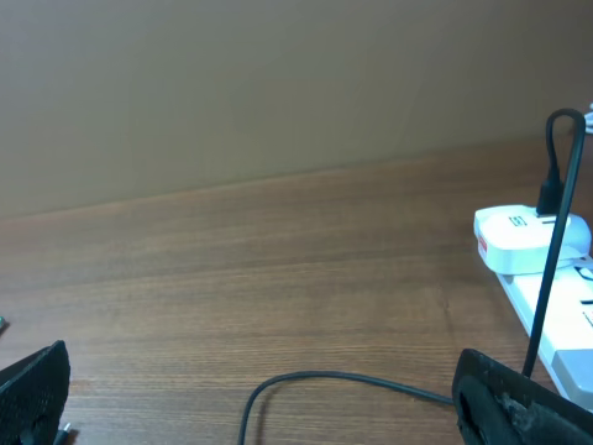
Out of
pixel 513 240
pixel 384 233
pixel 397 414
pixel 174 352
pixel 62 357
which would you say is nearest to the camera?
pixel 62 357

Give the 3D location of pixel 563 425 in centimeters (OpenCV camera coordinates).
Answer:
(4.2, 3.2, 6.6)

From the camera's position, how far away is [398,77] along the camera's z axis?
543mm

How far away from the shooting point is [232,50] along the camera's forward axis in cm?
53.2

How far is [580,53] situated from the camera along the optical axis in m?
0.519

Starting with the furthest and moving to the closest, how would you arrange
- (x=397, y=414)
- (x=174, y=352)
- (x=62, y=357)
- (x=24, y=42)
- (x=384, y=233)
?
(x=24, y=42) > (x=384, y=233) > (x=174, y=352) > (x=397, y=414) > (x=62, y=357)

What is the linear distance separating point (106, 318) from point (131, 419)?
0.139 metres

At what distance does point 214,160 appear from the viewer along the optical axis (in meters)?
0.617

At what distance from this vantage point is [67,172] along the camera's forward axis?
0.641 meters

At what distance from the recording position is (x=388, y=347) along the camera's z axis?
1.004ft

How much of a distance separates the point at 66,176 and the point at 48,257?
0.176 meters

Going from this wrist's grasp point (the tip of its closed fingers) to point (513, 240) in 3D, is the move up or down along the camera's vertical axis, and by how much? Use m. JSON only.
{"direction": "up", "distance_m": 0.021}

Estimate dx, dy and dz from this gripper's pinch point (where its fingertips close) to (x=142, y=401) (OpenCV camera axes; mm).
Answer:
(-110, 103, 203)

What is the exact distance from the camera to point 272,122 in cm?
58.2

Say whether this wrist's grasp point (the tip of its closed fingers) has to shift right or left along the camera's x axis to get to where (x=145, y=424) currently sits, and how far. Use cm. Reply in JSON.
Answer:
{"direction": "left", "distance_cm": 10.1}

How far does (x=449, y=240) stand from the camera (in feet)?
1.333

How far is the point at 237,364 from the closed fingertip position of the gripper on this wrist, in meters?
0.237

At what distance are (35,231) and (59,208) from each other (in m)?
0.073

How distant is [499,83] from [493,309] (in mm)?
351

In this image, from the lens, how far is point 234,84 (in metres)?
0.556

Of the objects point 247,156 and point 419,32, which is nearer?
point 419,32

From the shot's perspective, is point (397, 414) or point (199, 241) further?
point (199, 241)

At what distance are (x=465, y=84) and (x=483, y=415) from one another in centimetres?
54.0

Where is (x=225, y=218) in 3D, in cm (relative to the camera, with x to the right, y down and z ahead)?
(-9.7, -0.6, 53.6)

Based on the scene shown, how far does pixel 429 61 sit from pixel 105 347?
50.6cm

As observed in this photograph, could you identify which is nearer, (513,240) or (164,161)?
(513,240)

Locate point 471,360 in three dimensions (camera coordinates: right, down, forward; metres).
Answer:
(0.039, 0.031, 0.092)
